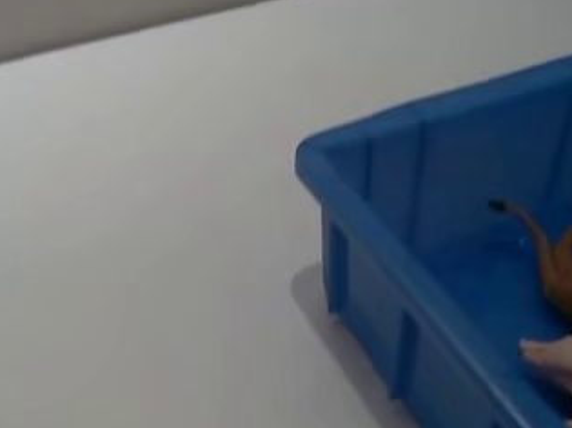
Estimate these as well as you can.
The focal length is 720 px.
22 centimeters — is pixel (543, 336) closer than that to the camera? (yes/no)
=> No.
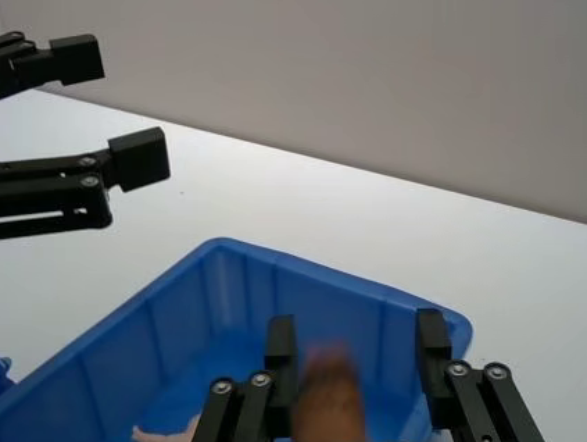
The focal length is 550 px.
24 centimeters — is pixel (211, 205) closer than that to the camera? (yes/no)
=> No.
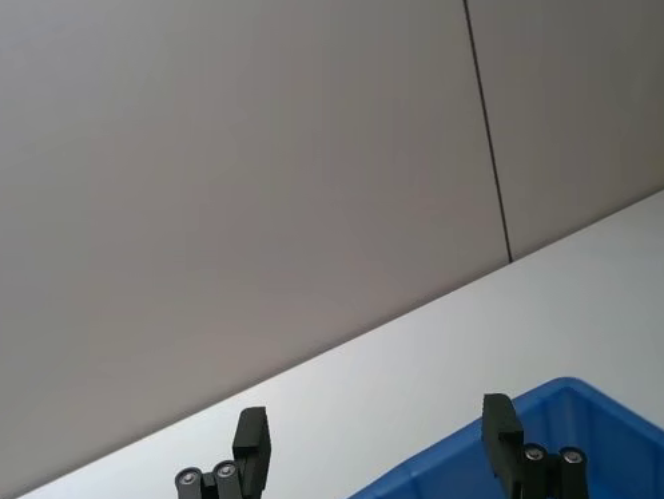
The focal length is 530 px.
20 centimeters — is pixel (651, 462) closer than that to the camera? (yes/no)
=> No.
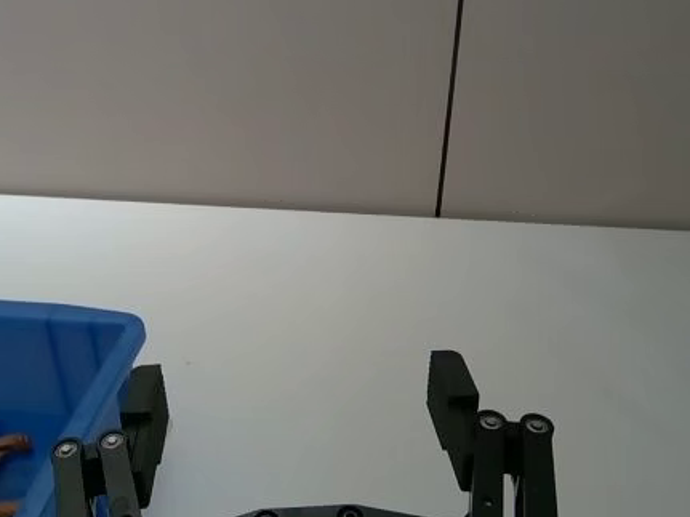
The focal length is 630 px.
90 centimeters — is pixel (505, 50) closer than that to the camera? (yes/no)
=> Yes.
